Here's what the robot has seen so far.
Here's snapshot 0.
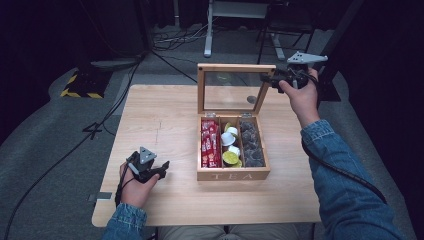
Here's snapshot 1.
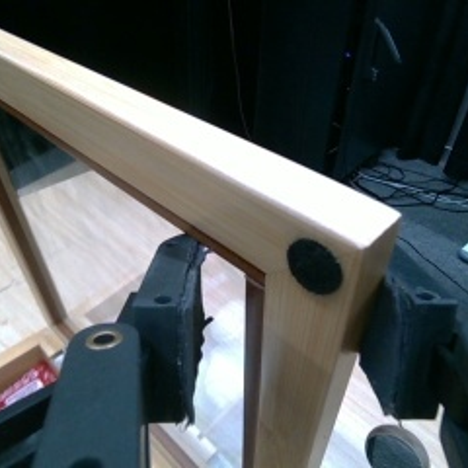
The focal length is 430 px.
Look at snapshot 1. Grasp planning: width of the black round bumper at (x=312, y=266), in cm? about 1.1 centimeters
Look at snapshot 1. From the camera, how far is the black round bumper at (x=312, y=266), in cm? about 7.2 centimeters
